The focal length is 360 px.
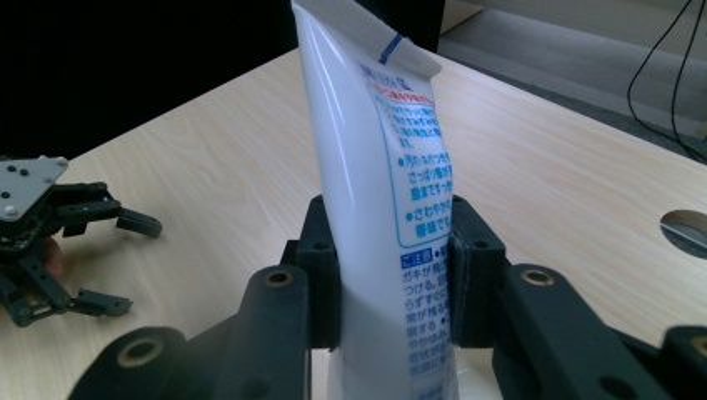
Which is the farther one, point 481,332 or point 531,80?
point 531,80

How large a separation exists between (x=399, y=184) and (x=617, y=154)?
15.01 inches

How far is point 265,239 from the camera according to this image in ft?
1.15

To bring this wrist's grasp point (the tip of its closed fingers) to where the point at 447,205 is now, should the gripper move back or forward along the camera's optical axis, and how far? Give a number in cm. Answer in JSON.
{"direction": "back", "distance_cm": 2.5}

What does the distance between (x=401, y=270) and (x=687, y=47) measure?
1.47 m

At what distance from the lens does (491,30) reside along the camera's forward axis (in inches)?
71.03

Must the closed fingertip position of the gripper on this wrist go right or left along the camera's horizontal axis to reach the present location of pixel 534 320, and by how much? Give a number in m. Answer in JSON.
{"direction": "right", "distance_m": 0.022}

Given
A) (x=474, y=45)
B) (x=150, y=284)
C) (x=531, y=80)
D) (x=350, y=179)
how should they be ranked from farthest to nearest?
1. (x=474, y=45)
2. (x=531, y=80)
3. (x=150, y=284)
4. (x=350, y=179)

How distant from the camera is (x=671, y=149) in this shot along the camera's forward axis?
1182 mm

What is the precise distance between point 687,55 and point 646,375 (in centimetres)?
149.5

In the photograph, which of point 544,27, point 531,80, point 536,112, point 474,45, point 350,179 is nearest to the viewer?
point 350,179

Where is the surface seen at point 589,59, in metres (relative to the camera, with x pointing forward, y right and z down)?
(1.391, 0.915, -0.543)

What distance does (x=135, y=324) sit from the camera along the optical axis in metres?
0.31

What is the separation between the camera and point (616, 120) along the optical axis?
1.30 metres

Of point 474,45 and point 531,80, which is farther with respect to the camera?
point 474,45

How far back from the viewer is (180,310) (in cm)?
31.4

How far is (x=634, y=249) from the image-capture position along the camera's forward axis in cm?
29.3

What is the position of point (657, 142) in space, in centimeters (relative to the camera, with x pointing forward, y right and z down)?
(120.7, 102.4, -19.2)

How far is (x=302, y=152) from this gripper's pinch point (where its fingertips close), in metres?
0.33

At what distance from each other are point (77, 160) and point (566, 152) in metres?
0.59

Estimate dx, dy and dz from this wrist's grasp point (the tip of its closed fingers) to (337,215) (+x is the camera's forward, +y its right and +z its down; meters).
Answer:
(-0.032, -0.012, -0.003)

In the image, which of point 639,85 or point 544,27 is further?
point 544,27

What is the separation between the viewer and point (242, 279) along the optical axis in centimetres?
32.5

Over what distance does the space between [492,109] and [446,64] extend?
11.6 centimetres

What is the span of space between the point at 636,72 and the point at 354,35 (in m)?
1.58

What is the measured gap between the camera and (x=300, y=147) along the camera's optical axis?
431 mm

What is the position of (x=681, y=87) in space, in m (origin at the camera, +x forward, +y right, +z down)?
(1.156, 1.053, -0.360)
